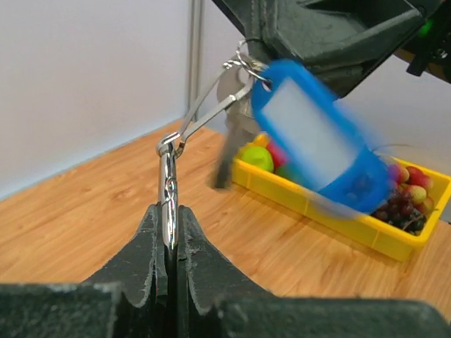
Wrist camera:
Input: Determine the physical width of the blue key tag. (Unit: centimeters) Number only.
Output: 1.9
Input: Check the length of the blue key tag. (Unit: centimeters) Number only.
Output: 4.7
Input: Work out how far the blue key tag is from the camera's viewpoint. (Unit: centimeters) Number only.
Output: 10.1
